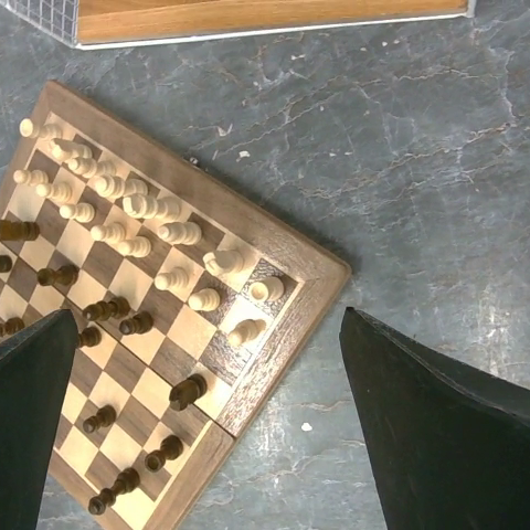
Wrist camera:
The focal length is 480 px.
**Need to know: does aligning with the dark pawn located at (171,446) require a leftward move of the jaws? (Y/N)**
Y.

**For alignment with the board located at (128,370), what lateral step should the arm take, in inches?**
2.5 in to the left.

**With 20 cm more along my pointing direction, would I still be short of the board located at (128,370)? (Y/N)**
N.

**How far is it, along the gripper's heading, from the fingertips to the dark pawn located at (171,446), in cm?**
Roughly 3.8 cm.

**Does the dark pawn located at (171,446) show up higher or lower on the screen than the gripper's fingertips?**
Lower.

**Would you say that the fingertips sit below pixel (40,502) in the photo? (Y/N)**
N.

